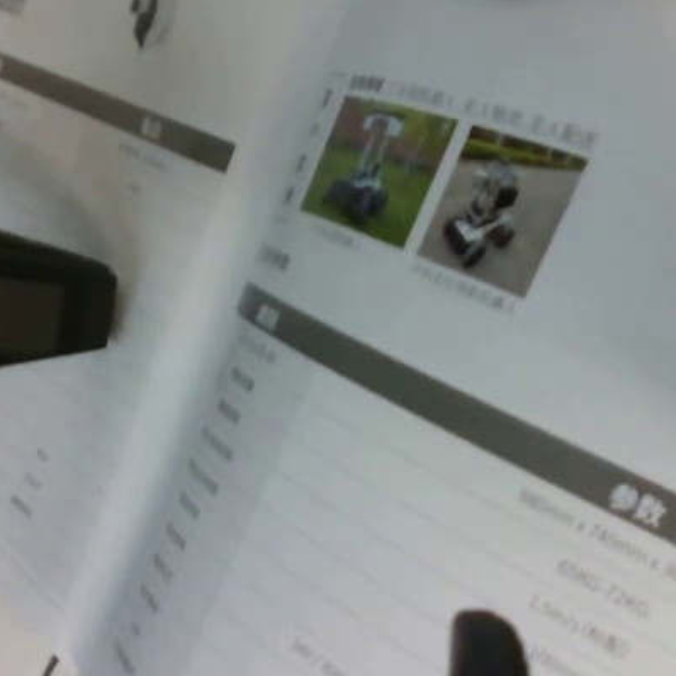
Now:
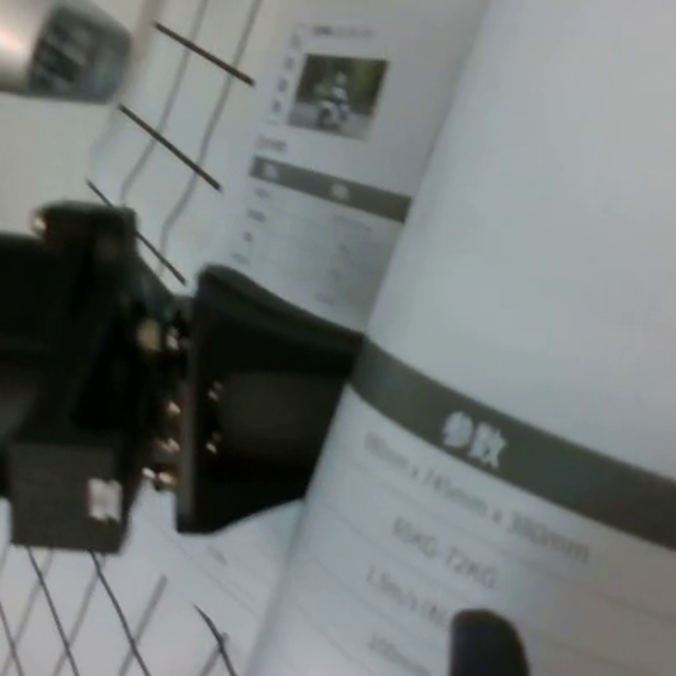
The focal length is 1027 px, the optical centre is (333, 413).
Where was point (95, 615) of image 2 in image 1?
out of view
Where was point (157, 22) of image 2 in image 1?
out of view
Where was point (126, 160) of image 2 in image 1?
out of view
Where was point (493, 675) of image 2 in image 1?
on the gripper
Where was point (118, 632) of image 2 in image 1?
out of view
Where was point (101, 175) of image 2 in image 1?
out of view
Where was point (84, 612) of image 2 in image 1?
out of view
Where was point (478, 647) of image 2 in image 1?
on the gripper
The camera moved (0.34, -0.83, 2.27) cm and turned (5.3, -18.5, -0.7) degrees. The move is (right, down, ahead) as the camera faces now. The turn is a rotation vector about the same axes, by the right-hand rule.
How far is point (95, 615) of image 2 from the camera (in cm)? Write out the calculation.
Match in image 1: out of view, so can't triangulate
Depth ≈ 42.5 cm
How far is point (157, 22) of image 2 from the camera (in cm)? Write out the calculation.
Match in image 1: out of view, so can't triangulate
Depth ≈ 46.1 cm
